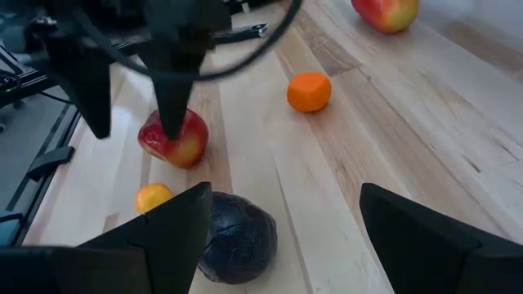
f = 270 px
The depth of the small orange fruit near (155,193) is twenty-three centimetres.
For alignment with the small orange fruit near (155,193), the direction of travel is left.
